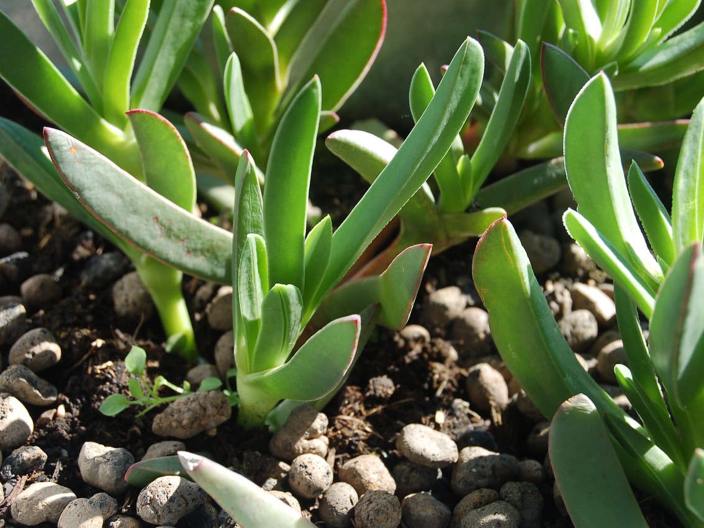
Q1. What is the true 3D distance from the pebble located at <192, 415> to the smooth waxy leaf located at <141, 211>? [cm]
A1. 4.1

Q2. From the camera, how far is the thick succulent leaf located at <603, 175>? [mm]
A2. 184

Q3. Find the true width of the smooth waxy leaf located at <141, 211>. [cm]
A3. 1.1

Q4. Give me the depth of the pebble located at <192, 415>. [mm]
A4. 209

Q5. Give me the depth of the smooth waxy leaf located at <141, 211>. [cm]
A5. 20.2

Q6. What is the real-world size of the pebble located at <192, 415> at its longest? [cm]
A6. 1.6

